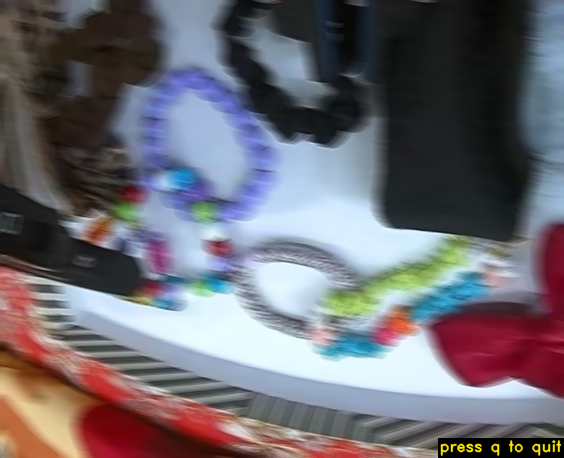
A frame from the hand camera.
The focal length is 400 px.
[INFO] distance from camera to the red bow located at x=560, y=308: 5 inches
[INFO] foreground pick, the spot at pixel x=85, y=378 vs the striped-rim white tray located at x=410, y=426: the striped-rim white tray located at x=410, y=426
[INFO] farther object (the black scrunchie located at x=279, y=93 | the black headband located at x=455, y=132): the black scrunchie
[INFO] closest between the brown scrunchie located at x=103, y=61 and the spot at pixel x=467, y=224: the spot at pixel x=467, y=224
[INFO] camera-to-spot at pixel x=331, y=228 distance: 7 inches
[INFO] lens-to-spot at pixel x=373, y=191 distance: 6 inches
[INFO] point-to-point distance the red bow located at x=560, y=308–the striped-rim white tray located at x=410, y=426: 4 inches
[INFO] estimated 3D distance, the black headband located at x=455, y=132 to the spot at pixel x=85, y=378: 15 inches
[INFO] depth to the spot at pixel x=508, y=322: 6 inches
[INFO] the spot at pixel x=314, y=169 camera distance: 6 inches
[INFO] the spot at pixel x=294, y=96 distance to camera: 6 inches
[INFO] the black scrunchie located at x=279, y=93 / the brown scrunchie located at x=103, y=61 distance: 3 inches
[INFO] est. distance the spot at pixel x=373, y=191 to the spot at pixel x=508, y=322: 3 inches
